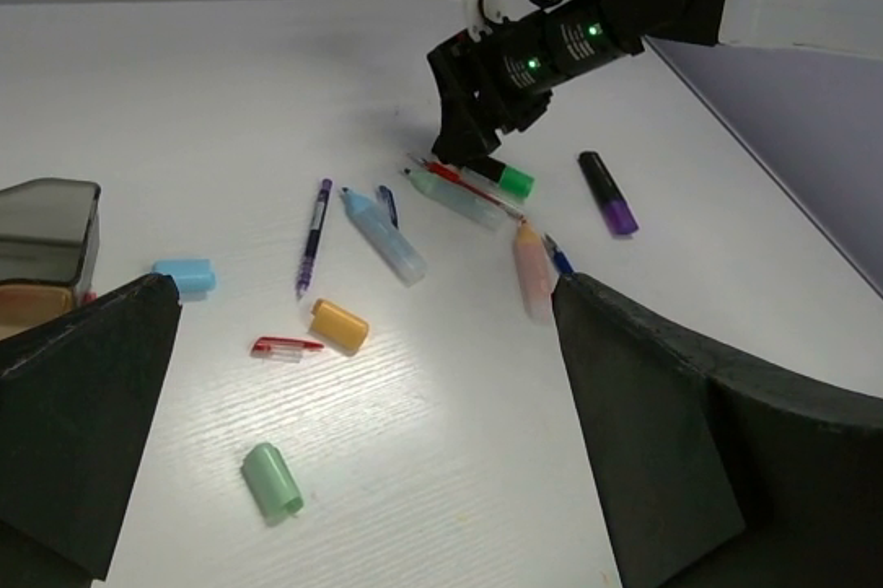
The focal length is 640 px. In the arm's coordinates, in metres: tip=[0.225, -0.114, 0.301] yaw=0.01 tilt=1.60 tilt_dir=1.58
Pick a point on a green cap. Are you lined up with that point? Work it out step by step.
Green cap: pixel (266, 474)
Where the gripper would land if it went straight down: (238, 565)
Error right in the image ≈ 0.009 m
Error up in the image ≈ 0.048 m
Image right, in the arm's axes = (cos(yaw), sin(yaw)) = (cos(0.01), sin(0.01)) = (1.000, 0.010)
Image up, in the arm's axes = (-sin(yaw), cos(yaw)) = (-0.010, 1.000)
Move = error right × image right + error up × image up = 0.009 × (1.000, 0.010) + 0.048 × (-0.010, 1.000) = (0.009, 0.048) m
Target = tip + move = (0.225, -0.114) + (0.009, 0.048) = (0.234, -0.066) m
Distance to move = √(0.009² + 0.048²) = 0.049 m
Lined up (within 0.02 m)? 0.049 ≥ 0.02, so no
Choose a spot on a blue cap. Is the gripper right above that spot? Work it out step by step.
Blue cap: pixel (194, 276)
Where the gripper would land if it went straight down: (238, 565)
Error right in the image ≈ -0.058 m
Error up in the image ≈ 0.179 m
Image right, in the arm's axes = (cos(yaw), sin(yaw)) = (cos(0.01), sin(0.01)) = (1.000, 0.010)
Image up, in the arm's axes = (-sin(yaw), cos(yaw)) = (-0.010, 1.000)
Move = error right × image right + error up × image up = -0.058 × (1.000, 0.010) + 0.179 × (-0.010, 1.000) = (-0.060, 0.178) m
Target = tip + move = (0.225, -0.114) + (-0.060, 0.178) = (0.165, 0.064) m
Distance to move = √((-0.060)² + 0.178²) = 0.188 m
Lined up (within 0.02 m)? 0.188 ≥ 0.02, so no
